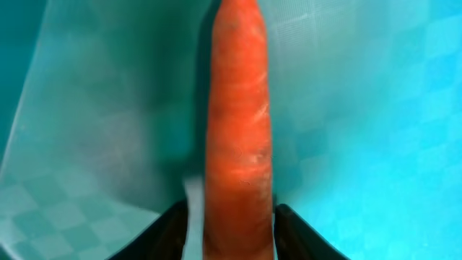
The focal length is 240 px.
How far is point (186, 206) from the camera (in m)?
0.094
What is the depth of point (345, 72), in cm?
8.2
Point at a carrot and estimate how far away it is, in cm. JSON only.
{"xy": [238, 228], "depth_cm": 7.5}
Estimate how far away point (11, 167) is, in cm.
8.1
